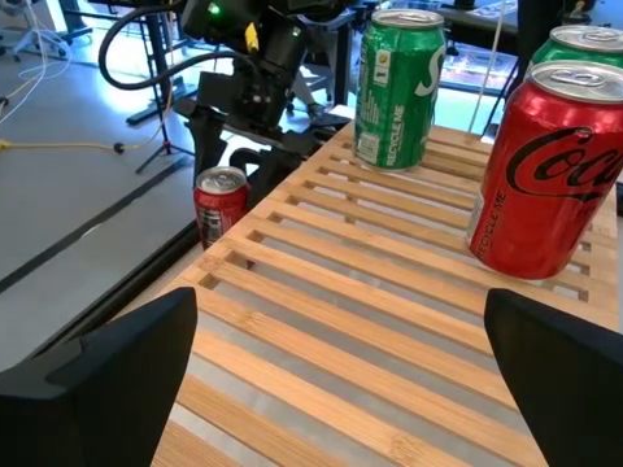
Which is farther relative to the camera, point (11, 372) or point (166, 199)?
point (166, 199)

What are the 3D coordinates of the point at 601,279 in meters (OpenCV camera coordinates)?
(0.190, 0.030, 0.283)

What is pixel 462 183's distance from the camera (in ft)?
1.197

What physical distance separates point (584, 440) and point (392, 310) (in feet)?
0.600

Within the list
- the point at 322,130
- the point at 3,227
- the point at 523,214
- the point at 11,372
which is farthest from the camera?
the point at 3,227

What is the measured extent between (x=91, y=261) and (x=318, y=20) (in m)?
1.665

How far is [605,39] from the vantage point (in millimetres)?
272

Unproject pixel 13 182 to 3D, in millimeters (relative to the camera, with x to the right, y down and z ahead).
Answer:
(-1661, -286, 2243)

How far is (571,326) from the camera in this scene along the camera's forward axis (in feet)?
0.271

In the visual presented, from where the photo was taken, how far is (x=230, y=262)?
29.0 cm

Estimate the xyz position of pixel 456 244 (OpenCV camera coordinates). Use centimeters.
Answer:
(10.2, 0.8, 30.2)

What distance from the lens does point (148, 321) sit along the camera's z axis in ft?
0.274

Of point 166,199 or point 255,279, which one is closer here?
point 255,279

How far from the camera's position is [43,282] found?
5.472ft

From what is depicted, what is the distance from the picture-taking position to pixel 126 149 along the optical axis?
2528 millimetres

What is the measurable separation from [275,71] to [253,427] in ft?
1.126

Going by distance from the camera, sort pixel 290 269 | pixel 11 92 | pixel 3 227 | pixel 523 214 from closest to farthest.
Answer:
pixel 523 214 < pixel 290 269 < pixel 3 227 < pixel 11 92

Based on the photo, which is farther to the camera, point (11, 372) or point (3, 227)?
point (3, 227)

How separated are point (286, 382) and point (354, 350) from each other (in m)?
0.051

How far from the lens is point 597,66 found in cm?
23.2

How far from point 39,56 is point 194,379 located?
4.800m

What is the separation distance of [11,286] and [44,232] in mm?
342

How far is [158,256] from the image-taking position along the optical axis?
51.2 centimetres
